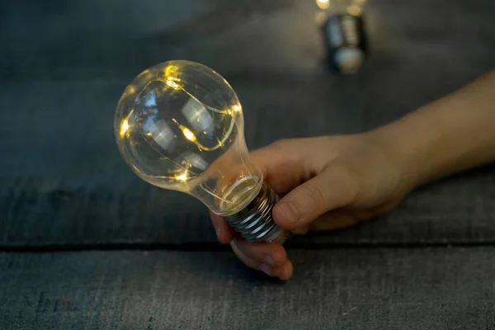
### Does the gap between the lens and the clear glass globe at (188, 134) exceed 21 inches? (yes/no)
No.

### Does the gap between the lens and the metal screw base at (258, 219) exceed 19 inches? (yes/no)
No.

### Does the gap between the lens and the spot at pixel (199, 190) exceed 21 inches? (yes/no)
No.

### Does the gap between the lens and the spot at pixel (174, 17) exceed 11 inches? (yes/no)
Yes.

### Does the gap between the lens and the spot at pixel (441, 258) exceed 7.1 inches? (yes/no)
Yes.

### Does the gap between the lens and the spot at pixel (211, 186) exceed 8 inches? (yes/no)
Yes.

